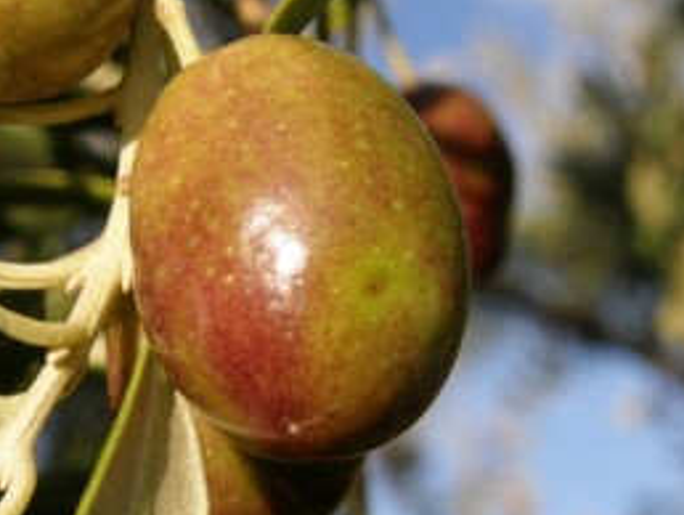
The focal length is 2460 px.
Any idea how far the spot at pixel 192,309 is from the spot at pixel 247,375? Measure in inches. 0.2in
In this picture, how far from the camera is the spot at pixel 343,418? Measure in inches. 4.9in
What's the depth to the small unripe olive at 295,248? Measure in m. 0.123m
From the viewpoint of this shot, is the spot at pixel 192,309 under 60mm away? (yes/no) no
